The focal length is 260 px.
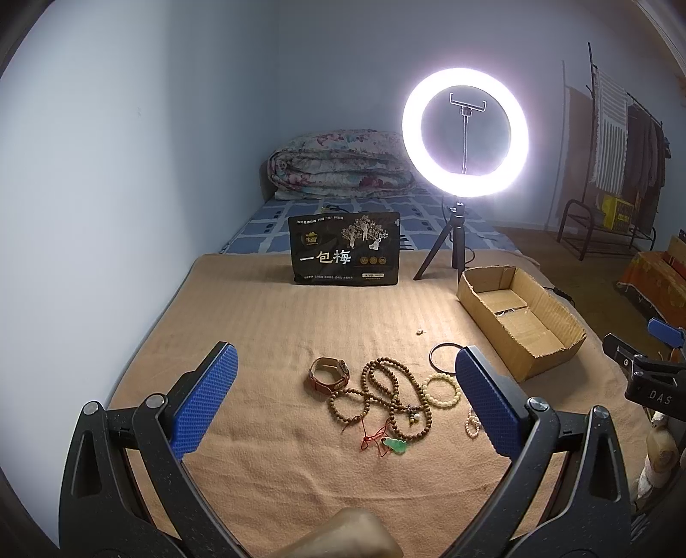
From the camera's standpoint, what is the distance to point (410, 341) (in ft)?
1.430

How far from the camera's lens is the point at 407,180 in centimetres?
122.3

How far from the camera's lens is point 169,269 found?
53.5 centimetres

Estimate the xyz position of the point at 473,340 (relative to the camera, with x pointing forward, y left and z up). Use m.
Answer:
(0.424, -0.234, -0.125)

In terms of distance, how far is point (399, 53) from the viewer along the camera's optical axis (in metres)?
1.194

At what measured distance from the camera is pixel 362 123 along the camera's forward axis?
1.431 metres

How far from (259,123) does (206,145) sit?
530 mm

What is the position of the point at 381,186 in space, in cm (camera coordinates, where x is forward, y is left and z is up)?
(123.8, -18.6, 41.4)

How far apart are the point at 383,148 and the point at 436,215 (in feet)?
1.300

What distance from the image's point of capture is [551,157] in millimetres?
1520

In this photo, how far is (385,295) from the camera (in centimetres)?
55.7

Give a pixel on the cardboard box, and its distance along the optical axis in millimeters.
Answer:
[521, 317], 457 millimeters

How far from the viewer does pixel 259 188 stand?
45.56 inches

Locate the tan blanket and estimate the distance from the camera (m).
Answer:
[257,326], 0.471 m

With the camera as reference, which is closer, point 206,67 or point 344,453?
point 344,453

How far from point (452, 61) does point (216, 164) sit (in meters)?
1.583

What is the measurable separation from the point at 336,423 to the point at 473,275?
1.342 feet

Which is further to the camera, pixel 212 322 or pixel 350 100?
pixel 350 100

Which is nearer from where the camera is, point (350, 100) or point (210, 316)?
point (210, 316)
